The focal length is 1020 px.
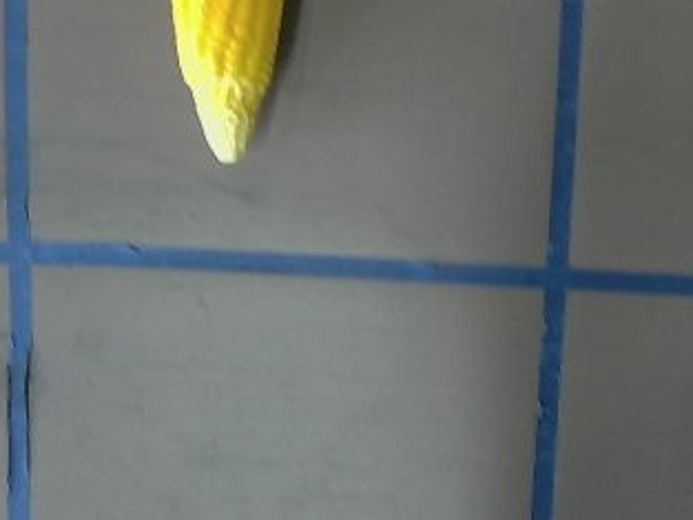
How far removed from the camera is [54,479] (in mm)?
505

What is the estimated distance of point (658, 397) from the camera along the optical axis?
467 mm

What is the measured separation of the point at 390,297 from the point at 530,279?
0.06m

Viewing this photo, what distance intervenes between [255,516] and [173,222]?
5.71 inches

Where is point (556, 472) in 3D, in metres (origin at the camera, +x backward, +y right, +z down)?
(-0.479, 0.099, 0.100)

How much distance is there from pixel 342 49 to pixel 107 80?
106mm

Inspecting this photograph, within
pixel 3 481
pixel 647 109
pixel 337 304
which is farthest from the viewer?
pixel 3 481

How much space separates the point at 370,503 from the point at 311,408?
5.4cm

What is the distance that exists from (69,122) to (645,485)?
313 mm

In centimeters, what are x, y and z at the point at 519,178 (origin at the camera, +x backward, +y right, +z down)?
(-45.5, 7.8, -3.7)

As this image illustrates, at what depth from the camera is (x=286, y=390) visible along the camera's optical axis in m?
0.48

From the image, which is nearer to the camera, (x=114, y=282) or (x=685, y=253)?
(x=685, y=253)

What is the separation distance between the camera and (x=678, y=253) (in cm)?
45.3

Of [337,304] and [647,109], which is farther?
[337,304]

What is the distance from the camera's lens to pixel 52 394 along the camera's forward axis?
497mm

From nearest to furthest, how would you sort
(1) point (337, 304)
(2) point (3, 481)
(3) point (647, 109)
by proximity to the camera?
(3) point (647, 109), (1) point (337, 304), (2) point (3, 481)

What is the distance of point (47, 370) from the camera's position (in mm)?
495

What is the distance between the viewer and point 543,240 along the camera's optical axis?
45.9cm

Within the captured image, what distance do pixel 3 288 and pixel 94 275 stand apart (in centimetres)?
4.3

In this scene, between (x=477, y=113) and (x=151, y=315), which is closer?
(x=477, y=113)

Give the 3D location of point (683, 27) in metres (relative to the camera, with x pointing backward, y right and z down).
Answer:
(-0.435, 0.148, -0.102)

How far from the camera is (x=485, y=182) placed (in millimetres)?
457

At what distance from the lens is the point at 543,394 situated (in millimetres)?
472
